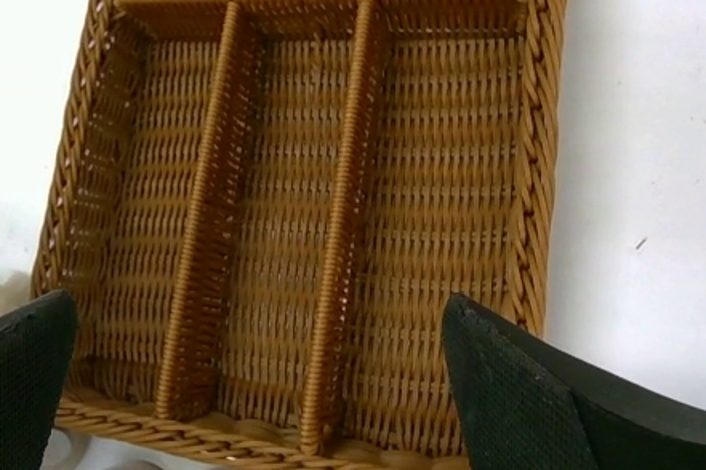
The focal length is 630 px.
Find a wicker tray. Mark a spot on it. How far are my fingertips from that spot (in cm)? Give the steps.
Where the fingertips would meet: pixel (256, 306), depth ≈ 14.9 cm
Wicker tray: pixel (308, 151), depth ≈ 40.6 cm
Forward = object depth - fingertip depth = 40.6 - 14.9 = 25.7 cm
Right of the fingertips ≈ 2.3 cm
Down from the fingertips ≈ -6.7 cm
Total distance = √(forward² + right² + down²) = √(25.7² + 2.3² + (-6.7)²) = 26.7 cm
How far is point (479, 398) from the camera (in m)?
0.12
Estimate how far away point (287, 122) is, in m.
0.41
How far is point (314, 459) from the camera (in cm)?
31.5
